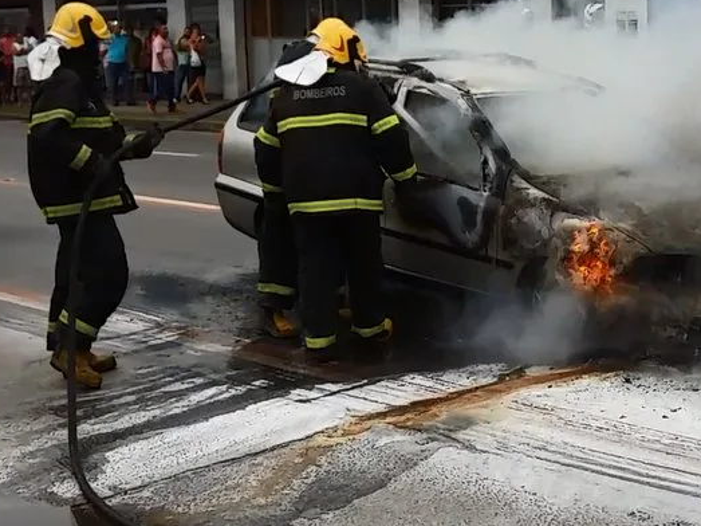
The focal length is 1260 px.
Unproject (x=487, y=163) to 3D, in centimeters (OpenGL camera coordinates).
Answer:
(76, 55, -693)

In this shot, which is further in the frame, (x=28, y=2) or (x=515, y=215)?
(x=28, y=2)

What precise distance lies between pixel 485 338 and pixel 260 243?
1.47 metres

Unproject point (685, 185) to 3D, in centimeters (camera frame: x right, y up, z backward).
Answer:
(189, 43, -700)

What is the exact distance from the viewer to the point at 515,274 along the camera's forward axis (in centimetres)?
672

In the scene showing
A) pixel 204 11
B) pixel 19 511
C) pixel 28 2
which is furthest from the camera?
pixel 28 2

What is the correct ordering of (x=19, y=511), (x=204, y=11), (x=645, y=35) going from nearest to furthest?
(x=19, y=511), (x=645, y=35), (x=204, y=11)

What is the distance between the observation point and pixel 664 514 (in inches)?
176

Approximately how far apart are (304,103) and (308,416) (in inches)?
66.8

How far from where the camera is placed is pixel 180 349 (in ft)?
23.9

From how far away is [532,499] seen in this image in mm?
4700

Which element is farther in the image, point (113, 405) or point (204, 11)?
point (204, 11)

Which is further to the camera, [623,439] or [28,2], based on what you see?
[28,2]

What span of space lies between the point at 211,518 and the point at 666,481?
5.69 feet

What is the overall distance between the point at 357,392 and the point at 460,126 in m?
1.79

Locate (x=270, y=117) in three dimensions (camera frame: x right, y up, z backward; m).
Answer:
(-0.44, 0.79, -6.87)

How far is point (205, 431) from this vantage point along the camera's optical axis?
5.81 m

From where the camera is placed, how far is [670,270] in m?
6.40

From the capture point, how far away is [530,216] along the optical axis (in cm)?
662

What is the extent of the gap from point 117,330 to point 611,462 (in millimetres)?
3747

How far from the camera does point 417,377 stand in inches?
251

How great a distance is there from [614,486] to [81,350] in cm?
311

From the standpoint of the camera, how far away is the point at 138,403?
6.33m
